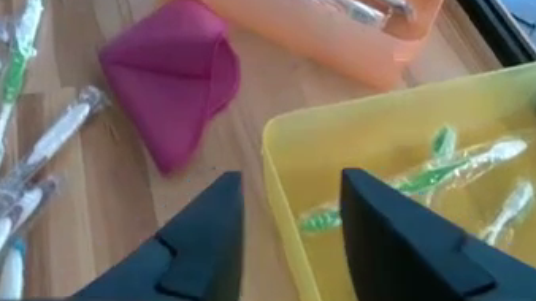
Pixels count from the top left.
Is the magenta cloth at (168,60) too wide to go between the gripper's fingers at their full opening of 2.2 inches? Format: JSON
Answer:
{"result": true}
Centring the magenta cloth at (168,60) horizontally in the frame: does it need to travel right or left? Format: JSON
Answer:
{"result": "right"}
